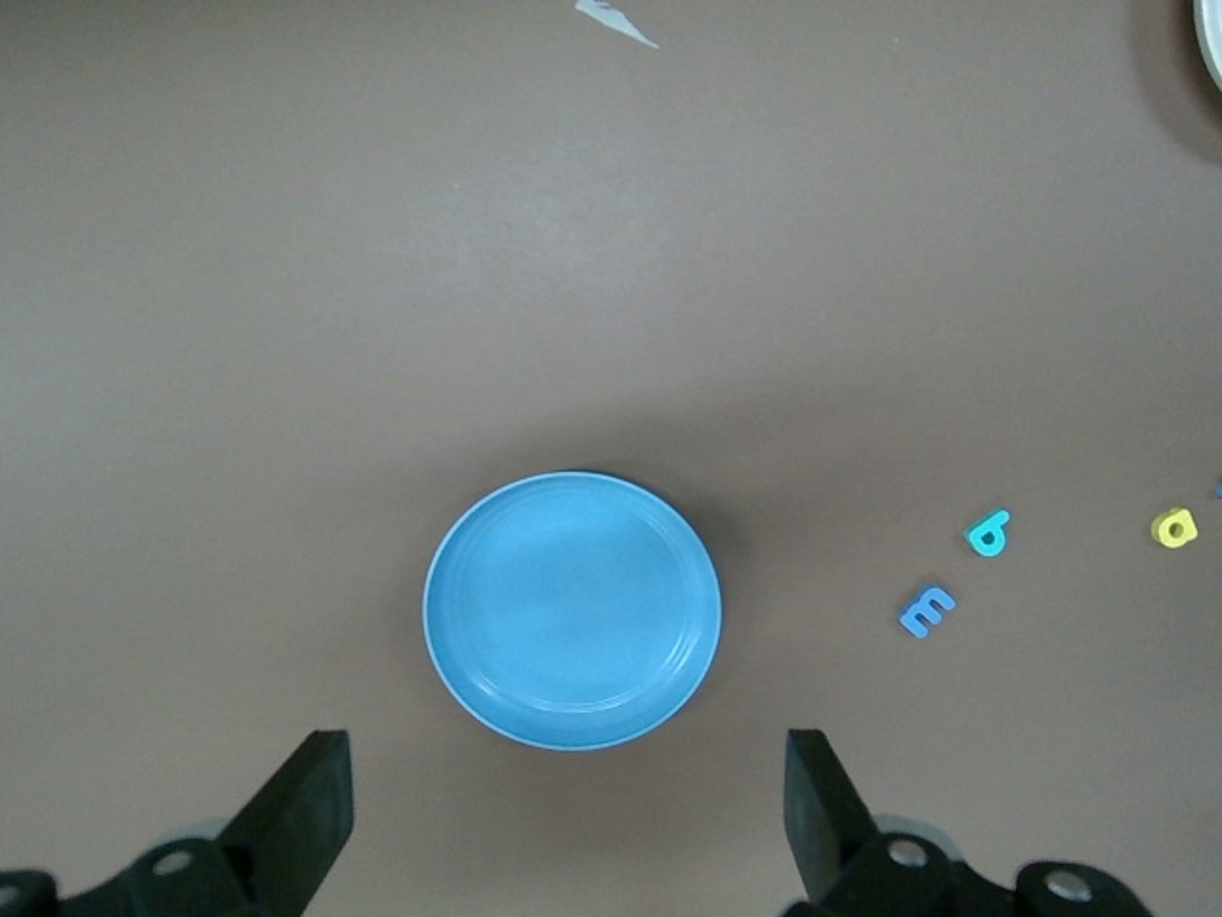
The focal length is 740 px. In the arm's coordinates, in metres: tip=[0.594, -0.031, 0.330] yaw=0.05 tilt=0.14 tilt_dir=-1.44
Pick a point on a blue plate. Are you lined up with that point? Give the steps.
Blue plate: pixel (575, 600)
Where the gripper would land: (594, 443)
Error right in the picture ≈ -0.015 m
Error up in the picture ≈ -0.108 m
Picture right, in the arm's axes = (cos(yaw), sin(yaw)) = (cos(0.05), sin(0.05)) = (0.999, 0.050)
Picture up, in the arm's axes = (-sin(yaw), cos(yaw)) = (-0.050, 0.999)
Move = error right * picture right + error up * picture up = -0.015 * (0.999, 0.050) + (-0.108) * (-0.050, 0.999) = (-0.010, -0.109) m
Goal = tip + move = (0.594, -0.031) + (-0.010, -0.109) = (0.584, -0.140) m
Length of the move = sqrt((-0.010)^2 + (-0.109)^2) = 0.109 m
Lined up (within 0.02 m)? 0.109 >= 0.02, so no
